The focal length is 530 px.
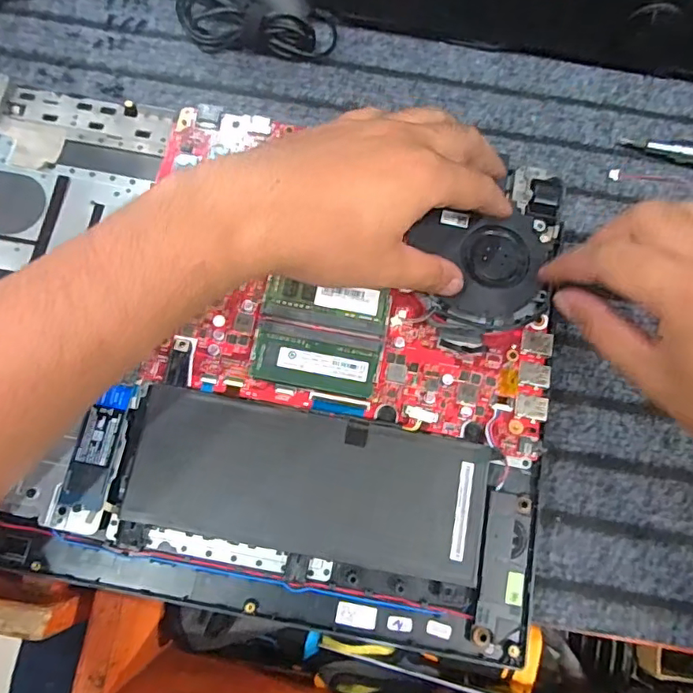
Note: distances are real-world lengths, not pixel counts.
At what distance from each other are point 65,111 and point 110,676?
35.4cm

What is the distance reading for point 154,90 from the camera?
37.1 centimetres

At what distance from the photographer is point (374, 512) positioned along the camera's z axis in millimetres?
279

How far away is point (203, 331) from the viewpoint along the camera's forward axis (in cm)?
30.4

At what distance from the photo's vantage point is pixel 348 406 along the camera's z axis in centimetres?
29.6

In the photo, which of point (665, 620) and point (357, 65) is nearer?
point (665, 620)

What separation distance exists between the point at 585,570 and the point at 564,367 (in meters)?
0.116

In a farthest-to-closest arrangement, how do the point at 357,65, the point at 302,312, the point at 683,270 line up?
the point at 357,65
the point at 302,312
the point at 683,270

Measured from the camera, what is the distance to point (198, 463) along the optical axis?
0.913 feet

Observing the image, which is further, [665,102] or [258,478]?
[665,102]

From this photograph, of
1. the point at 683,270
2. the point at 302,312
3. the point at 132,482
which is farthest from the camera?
the point at 302,312

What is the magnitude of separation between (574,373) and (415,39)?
0.263m

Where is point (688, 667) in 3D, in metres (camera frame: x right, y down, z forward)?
(0.244, 0.230, 0.382)

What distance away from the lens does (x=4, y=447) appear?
0.659 ft

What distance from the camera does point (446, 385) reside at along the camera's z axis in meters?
0.302

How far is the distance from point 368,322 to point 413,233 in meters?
0.062

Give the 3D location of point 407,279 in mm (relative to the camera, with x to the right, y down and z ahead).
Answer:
(29, -32, 263)

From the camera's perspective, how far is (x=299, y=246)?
0.222 metres

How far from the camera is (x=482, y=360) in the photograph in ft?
1.016

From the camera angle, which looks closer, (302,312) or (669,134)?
(302,312)

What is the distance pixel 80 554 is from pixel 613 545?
291 millimetres

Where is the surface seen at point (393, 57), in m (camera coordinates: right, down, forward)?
(0.032, -0.205, 0.390)

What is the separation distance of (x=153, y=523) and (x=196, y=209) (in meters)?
0.167
